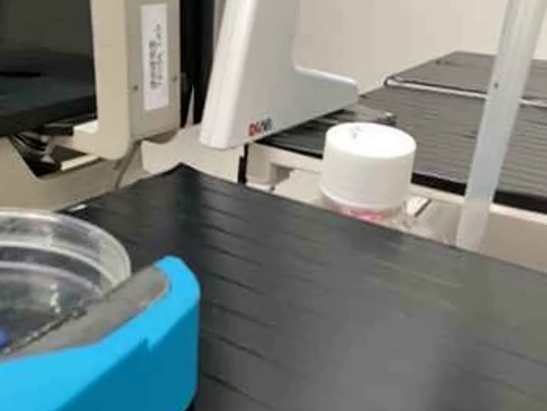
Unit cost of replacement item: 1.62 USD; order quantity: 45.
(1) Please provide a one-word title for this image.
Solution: Laboratory
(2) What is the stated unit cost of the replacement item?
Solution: 1.62 USD
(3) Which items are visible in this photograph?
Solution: The photograph shows a bottle, a clear round dish, a blue gripper part, dark ridged surfaces, a translucent tube and pale laboratory-style equipment.
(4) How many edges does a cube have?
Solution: A cube has twelve edges.
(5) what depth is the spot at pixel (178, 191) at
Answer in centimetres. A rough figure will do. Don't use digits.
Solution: Thirty-one centimetres
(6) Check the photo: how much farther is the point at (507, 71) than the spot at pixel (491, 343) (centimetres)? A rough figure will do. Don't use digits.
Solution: Eight centimetres
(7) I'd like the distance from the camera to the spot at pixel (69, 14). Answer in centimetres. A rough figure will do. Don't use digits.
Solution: One hundred twenty-four centimetres
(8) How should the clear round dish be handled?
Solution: It should be held gently by its sides and kept level, as it may crack or spill if squeezed or tilted.
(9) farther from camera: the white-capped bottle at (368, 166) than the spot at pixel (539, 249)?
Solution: No
